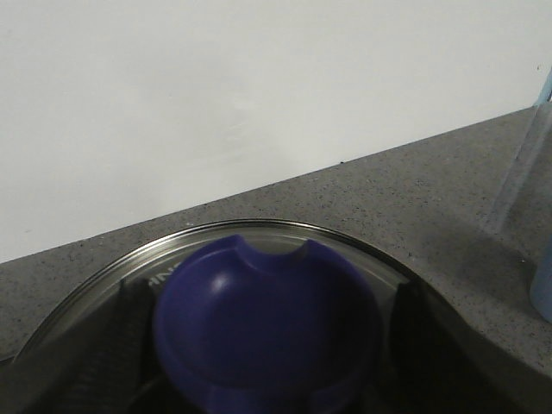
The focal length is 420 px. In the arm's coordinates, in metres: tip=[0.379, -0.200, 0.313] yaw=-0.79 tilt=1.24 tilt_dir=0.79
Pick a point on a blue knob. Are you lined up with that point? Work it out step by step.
Blue knob: at (268, 328)
Going straight down, the gripper lands at: (275, 310)
Error right in the picture: about -0.002 m
Error up in the picture: about -0.009 m
Picture right, in the arm's axes = (cos(yaw), sin(yaw)) = (cos(-0.79), sin(-0.79)) = (0.704, -0.710)
Picture up, in the arm's axes = (-sin(yaw), cos(yaw)) = (0.710, 0.704)
Move = error right * picture right + error up * picture up = -0.002 * (0.704, -0.710) + (-0.009) * (0.710, 0.704) = (-0.008, -0.005) m
New position = tip + move = (0.379, -0.200) + (-0.008, -0.005) = (0.371, -0.205) m
Distance to move = sqrt((-0.008)^2 + (-0.005)^2) = 0.009 m
Lined up (within 0.02 m)? 0.009 < 0.02, so yes
